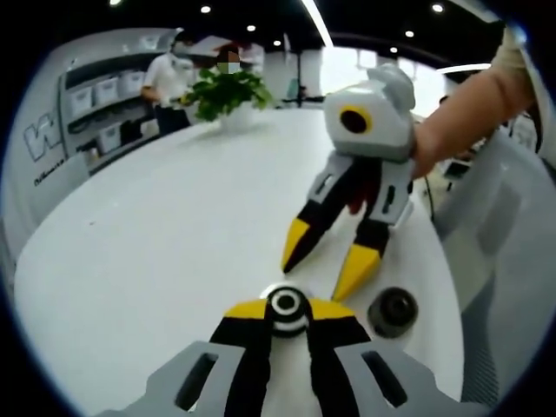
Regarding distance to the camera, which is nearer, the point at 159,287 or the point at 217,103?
the point at 159,287

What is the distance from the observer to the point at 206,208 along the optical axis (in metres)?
0.250

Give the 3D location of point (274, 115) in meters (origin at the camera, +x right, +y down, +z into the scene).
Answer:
(-0.067, -0.672, 1.133)

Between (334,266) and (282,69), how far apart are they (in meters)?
5.257

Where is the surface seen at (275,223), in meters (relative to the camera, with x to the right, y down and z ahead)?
(-0.011, 0.012, 0.222)

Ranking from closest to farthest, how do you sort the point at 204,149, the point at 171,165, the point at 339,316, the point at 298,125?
the point at 339,316 < the point at 171,165 < the point at 204,149 < the point at 298,125

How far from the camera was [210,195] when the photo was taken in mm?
280

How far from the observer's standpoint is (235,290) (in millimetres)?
149

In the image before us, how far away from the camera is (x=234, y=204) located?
256mm

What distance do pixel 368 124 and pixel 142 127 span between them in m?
2.397

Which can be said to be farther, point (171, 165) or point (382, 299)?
point (171, 165)

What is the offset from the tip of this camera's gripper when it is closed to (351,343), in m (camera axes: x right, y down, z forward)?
(0.023, -0.007, -0.059)

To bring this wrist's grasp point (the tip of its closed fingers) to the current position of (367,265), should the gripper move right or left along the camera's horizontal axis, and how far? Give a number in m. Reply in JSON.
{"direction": "right", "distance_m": 0.054}

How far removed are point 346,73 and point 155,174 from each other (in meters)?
5.030

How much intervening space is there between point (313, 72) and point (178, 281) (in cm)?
525.5

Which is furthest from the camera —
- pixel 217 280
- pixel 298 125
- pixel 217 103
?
pixel 298 125

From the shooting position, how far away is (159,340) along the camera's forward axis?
99 mm

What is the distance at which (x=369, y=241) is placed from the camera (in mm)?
123

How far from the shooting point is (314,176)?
0.326 m

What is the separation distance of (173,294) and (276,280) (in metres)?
0.101

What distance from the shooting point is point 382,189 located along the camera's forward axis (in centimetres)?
13.2

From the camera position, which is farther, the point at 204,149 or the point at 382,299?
the point at 204,149

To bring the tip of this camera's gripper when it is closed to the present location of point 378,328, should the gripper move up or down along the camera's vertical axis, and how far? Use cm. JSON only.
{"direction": "down", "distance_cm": 2.7}

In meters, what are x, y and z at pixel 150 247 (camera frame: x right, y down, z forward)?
(-0.169, 0.042, 0.186)

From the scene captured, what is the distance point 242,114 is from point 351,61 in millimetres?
4722

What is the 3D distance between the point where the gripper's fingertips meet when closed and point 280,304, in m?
0.009

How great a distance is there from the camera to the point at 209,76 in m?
0.555
